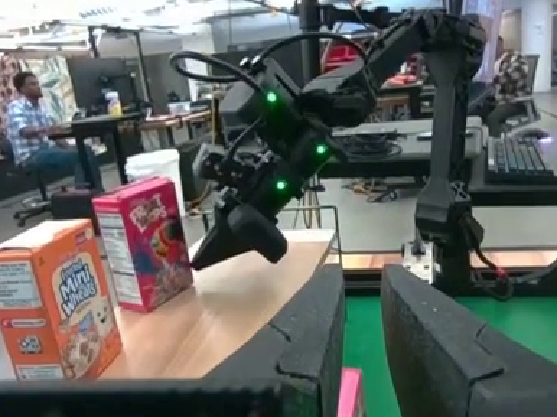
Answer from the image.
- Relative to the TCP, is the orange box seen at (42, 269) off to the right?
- no
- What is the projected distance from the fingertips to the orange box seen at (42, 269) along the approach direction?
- Still 19.0 cm.
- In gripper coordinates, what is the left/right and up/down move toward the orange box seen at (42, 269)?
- The gripper should go 20.4 cm left and 9.9 cm down.
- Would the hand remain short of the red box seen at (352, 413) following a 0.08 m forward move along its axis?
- yes
